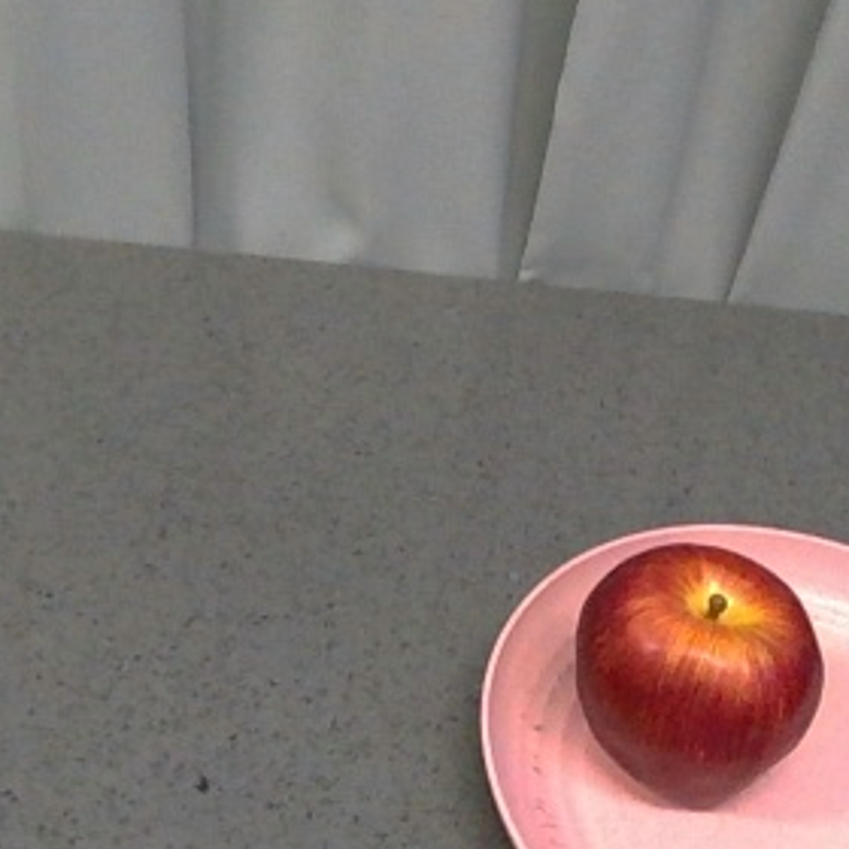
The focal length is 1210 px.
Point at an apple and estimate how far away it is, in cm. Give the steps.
Position in the image: (698, 653)
Endpoints: (604, 577), (785, 757)
Apparent size = sqrt((785 - 604)^2 + (757 - 577)^2) = 255 px
Physical size: about 7.9 cm
Distance = focal length * physical size / apparent size = 1210 * 7.9 / 255 = 37.5 cm
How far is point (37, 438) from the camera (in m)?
0.582
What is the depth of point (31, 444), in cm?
58.0
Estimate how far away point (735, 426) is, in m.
0.624
